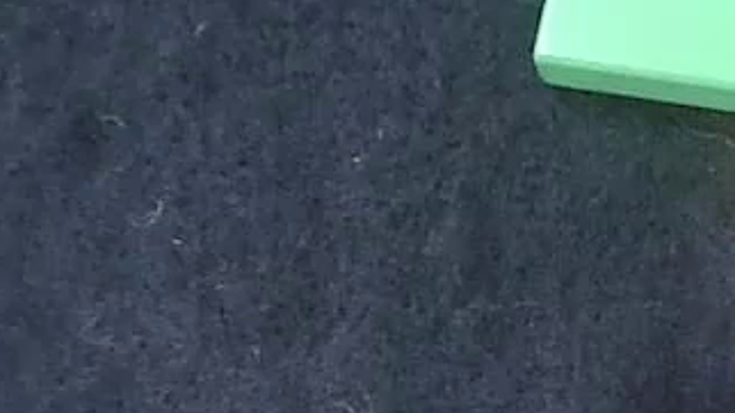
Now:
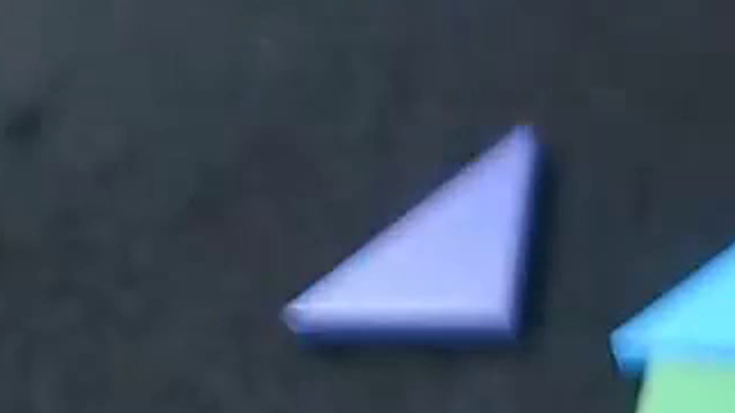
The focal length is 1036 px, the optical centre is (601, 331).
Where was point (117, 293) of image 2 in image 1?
out of view
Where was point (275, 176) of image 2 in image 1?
out of view
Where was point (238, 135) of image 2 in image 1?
out of view
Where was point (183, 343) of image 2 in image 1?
out of view
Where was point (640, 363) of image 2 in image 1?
out of view
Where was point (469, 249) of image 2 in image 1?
out of view
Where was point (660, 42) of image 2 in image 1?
out of view
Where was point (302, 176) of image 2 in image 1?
out of view
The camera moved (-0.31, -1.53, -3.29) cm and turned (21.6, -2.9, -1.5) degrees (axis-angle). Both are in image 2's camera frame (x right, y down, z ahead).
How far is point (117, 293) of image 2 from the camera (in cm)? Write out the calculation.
In image 1: out of view, so can't triangulate
Depth by eye ≈ 22.7 cm
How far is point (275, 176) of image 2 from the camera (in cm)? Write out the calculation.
In image 1: out of view, so can't triangulate
Depth by eye ≈ 23.6 cm
